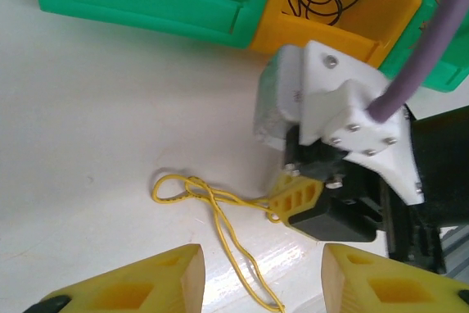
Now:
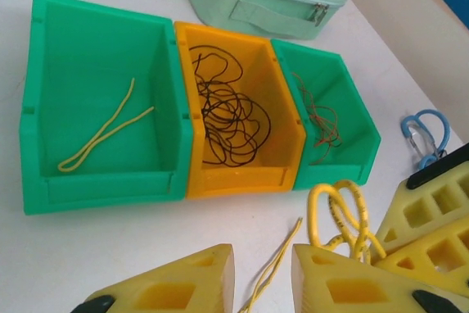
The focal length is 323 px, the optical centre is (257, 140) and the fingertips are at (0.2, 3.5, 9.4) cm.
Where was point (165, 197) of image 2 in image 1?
[227, 37]
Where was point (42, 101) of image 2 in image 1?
out of view
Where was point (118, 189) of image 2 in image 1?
[168, 7]
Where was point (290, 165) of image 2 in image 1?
[384, 40]
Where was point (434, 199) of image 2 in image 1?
out of view
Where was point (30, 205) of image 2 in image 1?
out of view
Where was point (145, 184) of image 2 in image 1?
[204, 11]
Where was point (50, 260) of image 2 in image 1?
[72, 81]
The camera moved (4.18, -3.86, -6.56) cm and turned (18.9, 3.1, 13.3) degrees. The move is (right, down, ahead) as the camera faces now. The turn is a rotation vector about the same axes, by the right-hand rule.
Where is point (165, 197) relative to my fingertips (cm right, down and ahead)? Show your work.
Match in image 1: (227, 37)
Lens distortion: small
Corrected for the turn = (227, 37) rotated by (-18.9, -3.1, -13.3) degrees = (201, 157)
Shift in y = 157 - 197 = -40 px
Pixels from centre = 157 - 140 = 17 px
Depth = (focal length * move down - pixels from centre * move ahead) / shift = (323 * (-3.86) - 17 * (-6.56)) / (-40) = (-1246.78 - (-111.52)) / (-40) = -1135.26 / (-40) = 28.4 cm
Right of the camera = (x - centre x) * depth / focal length = (165 - 257) * 28.4 / 323 = -8.1 cm
Down from the camera = (y - centre y) * depth / focal length = (197 - 140) * 28.4 / 323 = 5.0 cm
Offset = (right, down, depth) - fingertips = (-8.1, 5.0, 28.4) - (0.2, 3.5, 9.4) = (-8.3, 1.5, 19.0) cm
Is that point where the fingertips would close? no
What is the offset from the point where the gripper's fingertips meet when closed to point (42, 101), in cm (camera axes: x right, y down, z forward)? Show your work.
Match in image 1: out of view, so can't triangulate
Depth ~ 23.5 cm
Right of the camera ~ -15.9 cm
Down from the camera ~ -2.9 cm
Offset = (right, down, depth) - fingertips = (-15.9, -2.9, 23.5) - (0.2, 3.5, 9.4) = (-16.1, -6.4, 14.1) cm
Is that point where the fingertips would close? no
